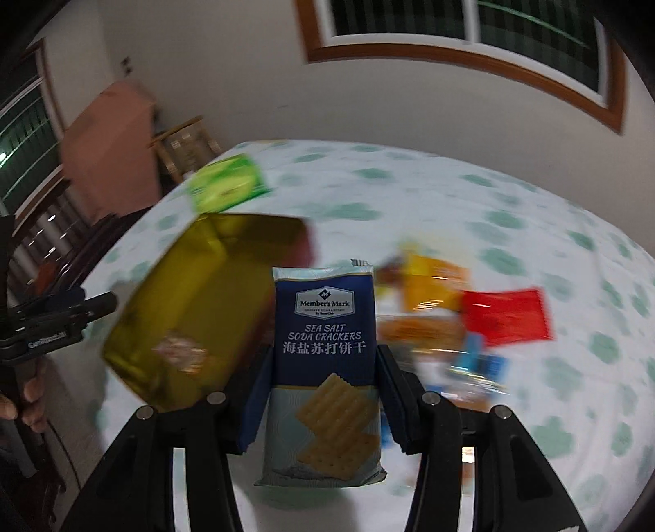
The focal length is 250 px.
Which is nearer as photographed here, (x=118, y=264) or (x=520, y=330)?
(x=520, y=330)

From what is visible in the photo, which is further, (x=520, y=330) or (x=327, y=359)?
(x=520, y=330)

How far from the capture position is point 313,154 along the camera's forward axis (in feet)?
1.637

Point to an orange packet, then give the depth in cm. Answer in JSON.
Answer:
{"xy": [434, 282], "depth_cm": 22.1}

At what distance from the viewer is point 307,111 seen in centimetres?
109.2

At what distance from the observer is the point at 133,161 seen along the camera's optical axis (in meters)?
1.391

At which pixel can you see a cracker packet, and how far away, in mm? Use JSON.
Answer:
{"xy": [326, 368], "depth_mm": 107}

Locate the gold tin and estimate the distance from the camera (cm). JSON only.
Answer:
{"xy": [193, 311], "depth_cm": 27.2}

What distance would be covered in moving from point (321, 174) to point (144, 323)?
1.221ft

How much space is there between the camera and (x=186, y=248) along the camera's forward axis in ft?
0.996

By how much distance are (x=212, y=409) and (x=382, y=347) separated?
77mm

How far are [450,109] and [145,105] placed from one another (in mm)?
2094

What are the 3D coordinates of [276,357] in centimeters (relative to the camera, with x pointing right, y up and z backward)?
(-2.1, -3.5, -11.2)

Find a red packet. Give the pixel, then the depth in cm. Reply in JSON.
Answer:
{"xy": [506, 317], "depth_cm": 19.0}

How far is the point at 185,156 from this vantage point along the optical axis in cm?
135.3

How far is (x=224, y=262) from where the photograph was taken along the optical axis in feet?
1.032

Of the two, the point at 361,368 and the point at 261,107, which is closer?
the point at 361,368

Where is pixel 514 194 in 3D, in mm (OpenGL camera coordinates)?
(347, 159, -336)

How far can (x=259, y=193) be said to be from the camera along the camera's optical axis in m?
0.407

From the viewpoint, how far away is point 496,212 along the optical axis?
0.309 meters

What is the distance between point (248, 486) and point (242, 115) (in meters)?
1.696
